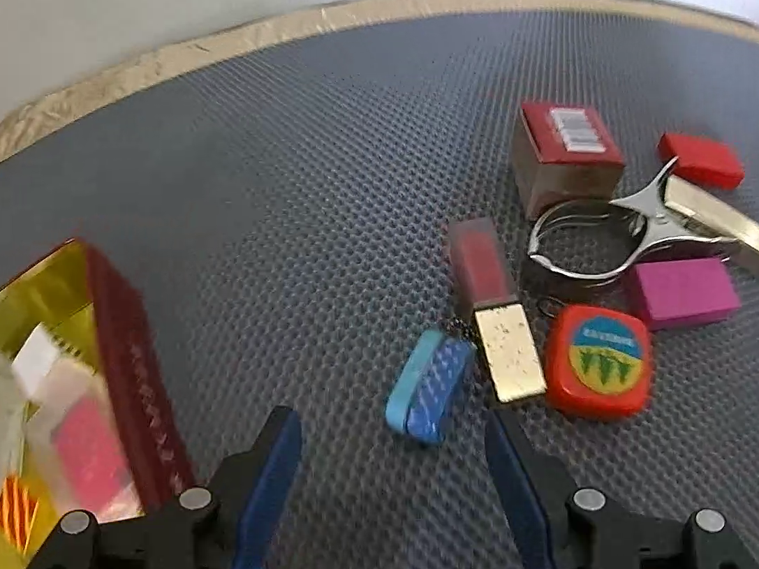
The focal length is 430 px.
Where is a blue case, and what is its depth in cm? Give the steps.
Location: (429, 393)
Opposite edges: (408, 437), (447, 335)
Apparent span = √((447 − 408)² + (437 − 335)²) = 109 px
Real span ≈ 4.1 cm
Distance from the camera = focal length × real span / apparent span = 430 × 4.1 / 109 = 16.2 cm
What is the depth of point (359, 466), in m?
0.159
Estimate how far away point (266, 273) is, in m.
0.201
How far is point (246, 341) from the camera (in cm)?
18.5
